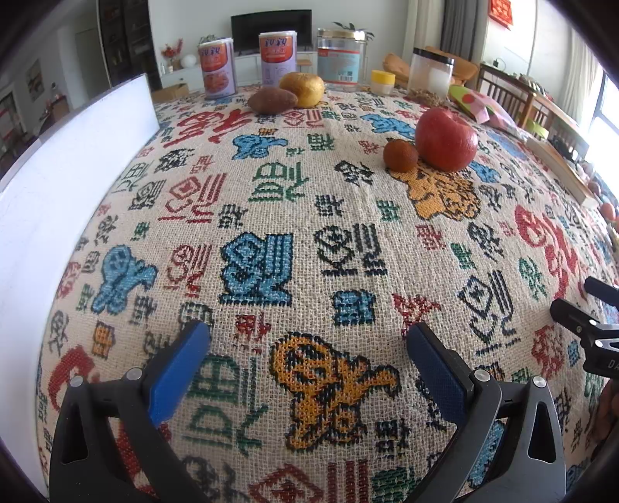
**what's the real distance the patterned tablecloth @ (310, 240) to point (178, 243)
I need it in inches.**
3.4

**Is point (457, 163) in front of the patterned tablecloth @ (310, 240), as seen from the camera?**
No.

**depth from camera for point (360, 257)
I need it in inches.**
5.3

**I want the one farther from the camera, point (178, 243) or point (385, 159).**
point (385, 159)

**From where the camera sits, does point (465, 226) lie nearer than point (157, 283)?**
No.

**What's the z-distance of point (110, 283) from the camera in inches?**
4.8

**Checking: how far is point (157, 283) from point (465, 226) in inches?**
8.6

